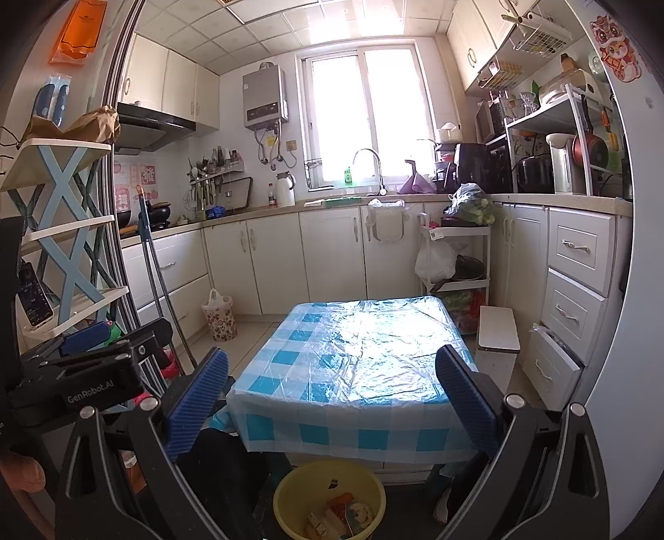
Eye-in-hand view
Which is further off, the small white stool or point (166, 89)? point (166, 89)
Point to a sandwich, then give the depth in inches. Not in view.
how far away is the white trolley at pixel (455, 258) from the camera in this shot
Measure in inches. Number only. 47.0
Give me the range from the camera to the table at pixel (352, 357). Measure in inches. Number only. 22.0
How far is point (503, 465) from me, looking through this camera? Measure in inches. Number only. 1.7
